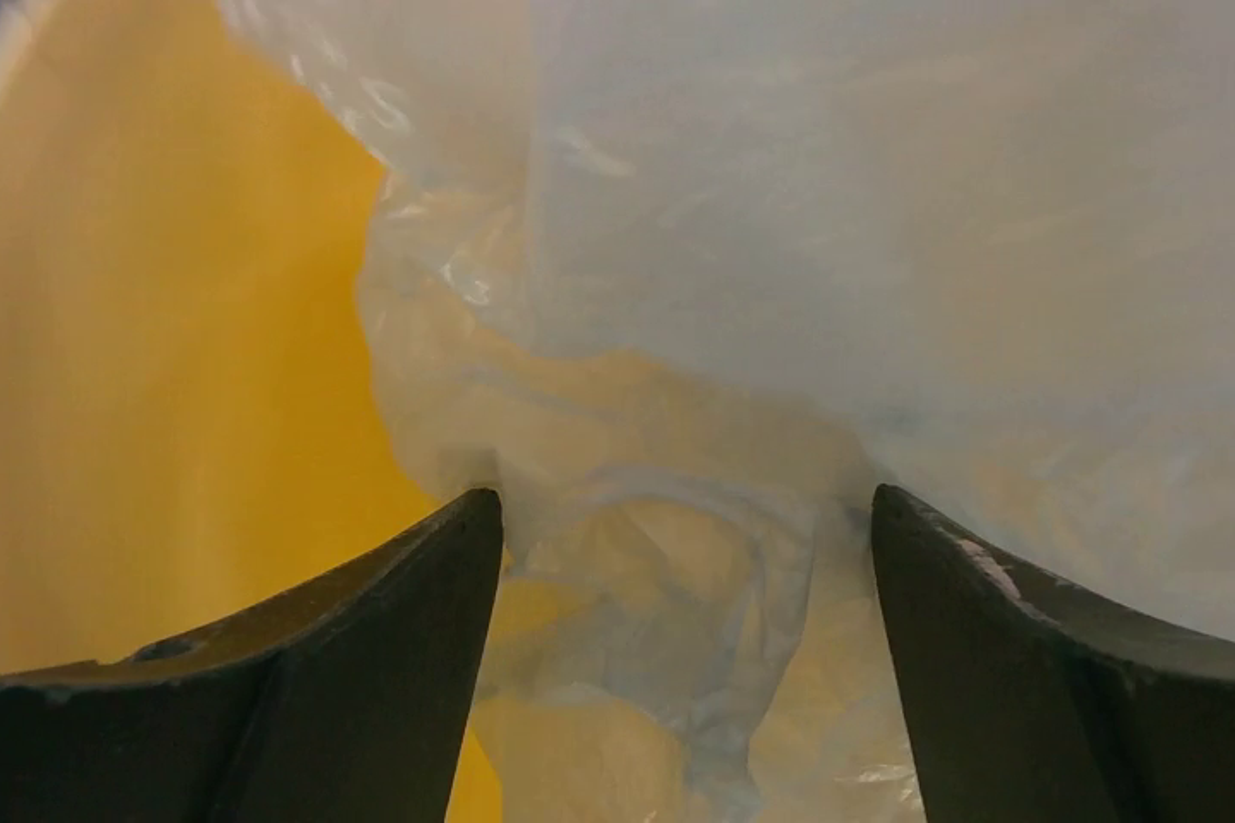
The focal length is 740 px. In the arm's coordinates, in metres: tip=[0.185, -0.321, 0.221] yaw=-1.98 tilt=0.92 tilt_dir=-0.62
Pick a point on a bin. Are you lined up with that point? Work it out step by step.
Bin: pixel (179, 475)
Where the gripper would land, going straight down: (683, 506)
Offset right in the image: about -0.092 m
Offset up in the image: about 0.009 m
Image right, in the arm's axes = (cos(yaw), sin(yaw)) = (cos(-1.98), sin(-1.98)) = (-0.398, -0.917)
Image up, in the arm's axes = (-sin(yaw), cos(yaw)) = (0.917, -0.398)
Move = offset right * image right + offset up * image up = -0.092 * (-0.398, -0.917) + 0.009 * (0.917, -0.398) = (0.045, 0.081) m
Target = tip + move = (0.185, -0.321) + (0.045, 0.081) = (0.230, -0.240) m
Length of the move = sqrt(0.045^2 + 0.081^2) = 0.093 m
Lined up (within 0.02 m)? 0.093 >= 0.02, so no
